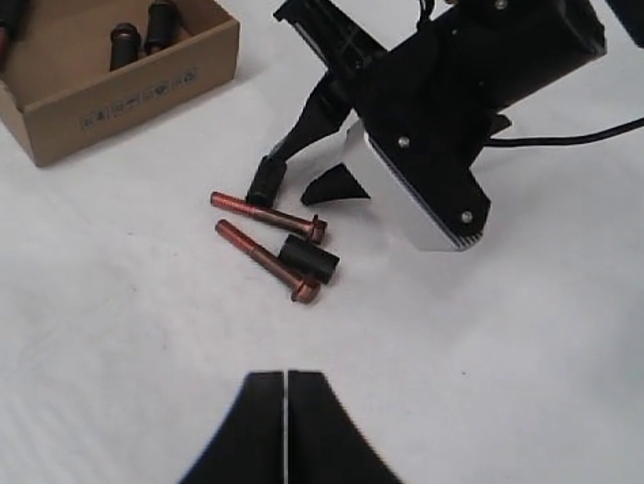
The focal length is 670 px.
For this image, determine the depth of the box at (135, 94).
~40.6 cm
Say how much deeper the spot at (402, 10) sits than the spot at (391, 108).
~24.5 cm
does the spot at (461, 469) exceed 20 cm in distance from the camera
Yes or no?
Yes
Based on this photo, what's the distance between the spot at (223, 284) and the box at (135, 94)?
~13.0 cm
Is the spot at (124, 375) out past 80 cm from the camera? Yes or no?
No
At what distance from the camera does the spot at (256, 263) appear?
~40.1 cm
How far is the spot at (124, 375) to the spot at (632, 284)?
~32.0 cm
